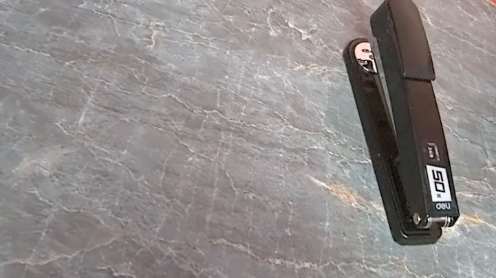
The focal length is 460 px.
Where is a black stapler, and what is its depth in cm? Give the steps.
Location: (390, 66)
Edges: (376, 9), (432, 242)
Size in the image = √((432 − 376)² + (242 − 9)²) = 240 px
Real size ≈ 14.6 cm
Depth = focal length × real size ÷ size in the image = 460 × 14.6 ÷ 240 = 28.0 cm
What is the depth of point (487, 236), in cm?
30.5
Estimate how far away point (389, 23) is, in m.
0.304
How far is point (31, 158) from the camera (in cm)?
22.5
